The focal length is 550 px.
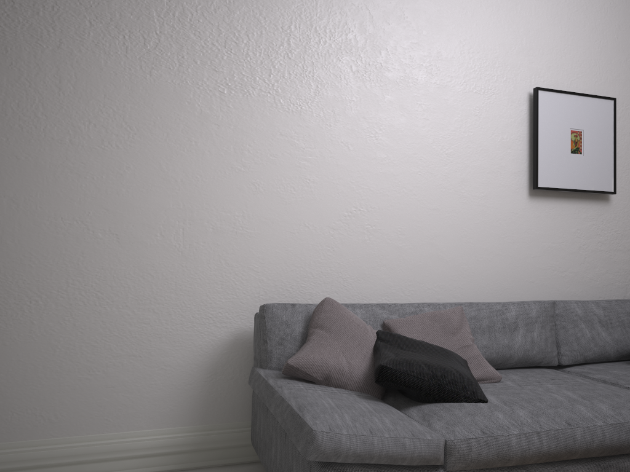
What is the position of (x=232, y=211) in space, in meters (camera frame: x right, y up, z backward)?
(-0.49, 0.12, -2.55)

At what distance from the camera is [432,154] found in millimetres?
2902

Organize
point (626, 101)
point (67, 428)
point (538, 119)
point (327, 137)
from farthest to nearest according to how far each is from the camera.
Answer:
point (626, 101) > point (538, 119) > point (327, 137) > point (67, 428)

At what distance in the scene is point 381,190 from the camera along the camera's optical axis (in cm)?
280

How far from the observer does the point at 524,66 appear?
3110 millimetres

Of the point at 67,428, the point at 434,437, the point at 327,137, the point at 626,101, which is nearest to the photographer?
the point at 434,437

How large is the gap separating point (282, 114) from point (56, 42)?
101cm

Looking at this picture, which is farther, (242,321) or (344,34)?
(344,34)

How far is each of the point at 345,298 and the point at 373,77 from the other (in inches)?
45.0

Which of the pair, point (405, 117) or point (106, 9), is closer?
point (106, 9)

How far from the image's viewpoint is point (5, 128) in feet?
7.38

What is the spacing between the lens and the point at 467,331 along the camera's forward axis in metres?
2.42

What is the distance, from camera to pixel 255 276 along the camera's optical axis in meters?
2.57

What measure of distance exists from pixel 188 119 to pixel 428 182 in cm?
125

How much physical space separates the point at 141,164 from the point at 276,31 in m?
0.91

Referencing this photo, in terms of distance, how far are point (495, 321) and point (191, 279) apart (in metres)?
1.43

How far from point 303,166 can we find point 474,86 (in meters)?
1.09

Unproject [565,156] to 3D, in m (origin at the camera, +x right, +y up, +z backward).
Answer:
(1.30, 0.46, -3.11)

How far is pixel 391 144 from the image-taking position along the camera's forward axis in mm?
2823

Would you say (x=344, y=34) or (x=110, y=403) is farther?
(x=344, y=34)

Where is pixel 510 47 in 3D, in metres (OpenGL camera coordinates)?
(0.98, 1.07, -3.08)

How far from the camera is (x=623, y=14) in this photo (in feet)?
11.0

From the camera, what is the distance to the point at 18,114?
7.44ft
